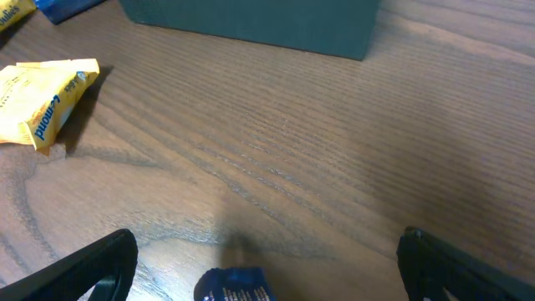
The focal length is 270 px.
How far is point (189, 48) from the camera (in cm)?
21.8
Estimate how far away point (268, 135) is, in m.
0.18
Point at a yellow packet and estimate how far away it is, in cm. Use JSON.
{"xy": [43, 87], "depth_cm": 17.5}
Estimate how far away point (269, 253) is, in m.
0.14
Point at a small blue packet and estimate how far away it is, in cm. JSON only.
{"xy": [235, 283], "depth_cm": 11.9}
